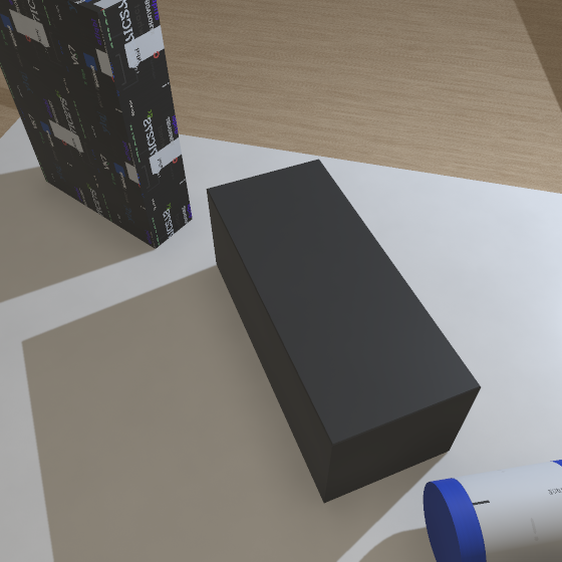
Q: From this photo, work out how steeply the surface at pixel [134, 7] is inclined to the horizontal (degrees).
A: 90 deg.
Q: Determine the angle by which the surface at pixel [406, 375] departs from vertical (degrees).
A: 90 deg.
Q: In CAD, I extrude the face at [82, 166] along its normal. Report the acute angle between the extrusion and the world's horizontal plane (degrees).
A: 0 deg.
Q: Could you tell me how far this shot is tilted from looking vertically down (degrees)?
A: 40 deg.
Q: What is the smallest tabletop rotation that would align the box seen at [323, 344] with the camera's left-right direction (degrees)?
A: 68 deg.
